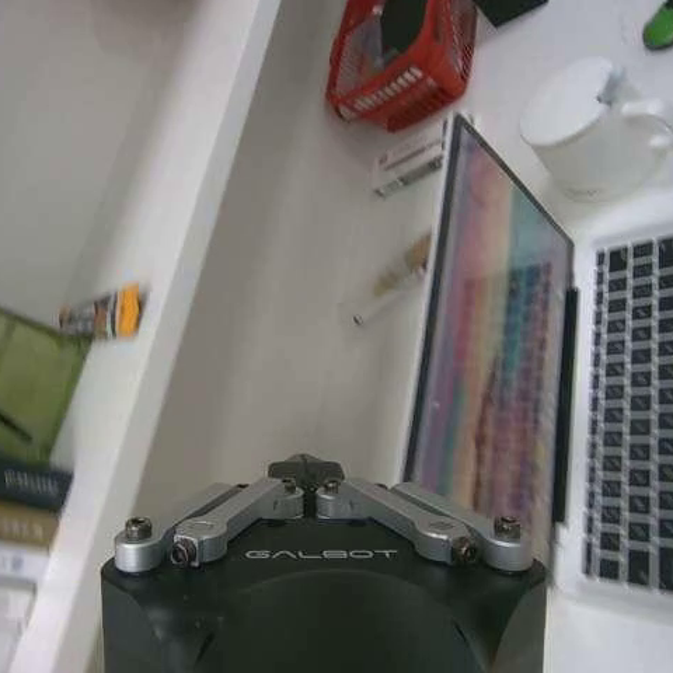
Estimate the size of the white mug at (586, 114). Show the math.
Real size ≈ 12.0 cm
Edges: (551, 78), (647, 177)
Apparent size = √((647 − 551)² + (177 − 78)²) = 138 px
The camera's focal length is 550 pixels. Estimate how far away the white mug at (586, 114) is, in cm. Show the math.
Distance from the camera = focal length × real size / apparent size = 550 × 12.0 / 138 = 47.8 cm
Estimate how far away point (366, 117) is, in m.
0.768
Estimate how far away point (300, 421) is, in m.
0.694
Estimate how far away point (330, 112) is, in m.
0.794
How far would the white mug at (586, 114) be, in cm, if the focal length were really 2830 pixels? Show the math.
Distance from the camera = focal length × real size / apparent size = 2830 × 12.0 / 138 = 246.1 cm
